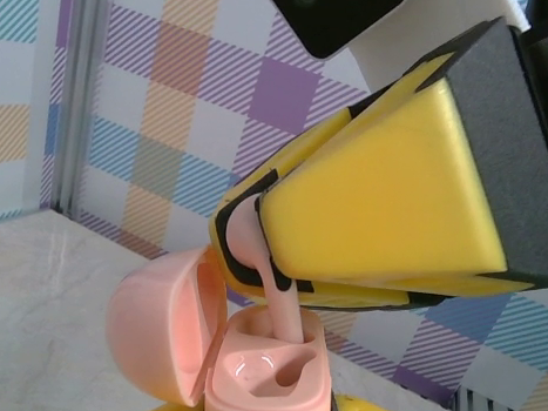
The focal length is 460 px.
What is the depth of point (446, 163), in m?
0.074
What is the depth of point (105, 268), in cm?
66.9
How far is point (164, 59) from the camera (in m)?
0.706
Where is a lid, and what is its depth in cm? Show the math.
Location: (168, 309)
Edges: (142, 389), (190, 250)
Apparent size = √((190 − 142)² + (389 − 250)²) = 147 px
Real size ≈ 2.6 cm
Distance = focal length × real size / apparent size = 460 × 2.6 / 147 = 8.1 cm
